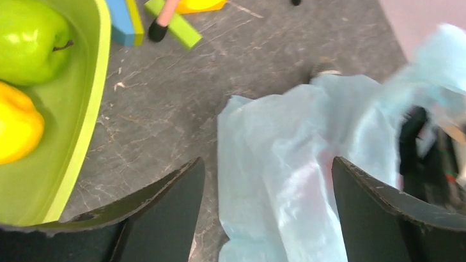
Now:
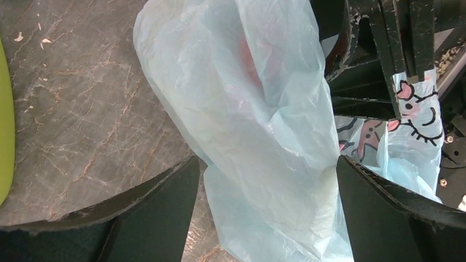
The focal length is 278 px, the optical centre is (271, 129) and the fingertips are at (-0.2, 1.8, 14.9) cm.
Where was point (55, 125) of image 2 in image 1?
[100, 163]
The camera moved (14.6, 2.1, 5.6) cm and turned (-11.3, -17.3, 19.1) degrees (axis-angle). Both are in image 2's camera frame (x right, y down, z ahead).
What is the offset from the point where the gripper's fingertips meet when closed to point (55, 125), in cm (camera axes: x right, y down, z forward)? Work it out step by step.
In image 1: (100, 163)
Lens distortion: small
Without the rotation = (100, 163) rotated by (11.3, 17.3, -19.1) degrees = (210, 142)
Parallax in x = 210 - 55 = 155 px
Pixels from centre = 210 - 271 = -61 px
Depth = (focal length · move right - pixels from centre · move ahead) / parallax = (278 · 14.6 - (-61) · 5.6) / 155 = (4058.8 - (-341.6)) / 155 = 4400.4 / 155 = 28.4 cm
Right of the camera ≈ -22.4 cm
Down from the camera ≈ -0.4 cm
Offset = (right, down, depth) - fingertips = (-22.4, -0.4, 28.4) - (-0.2, 1.8, 14.9) = (-22.2, -2.2, 13.5) cm
Between the fingers? no
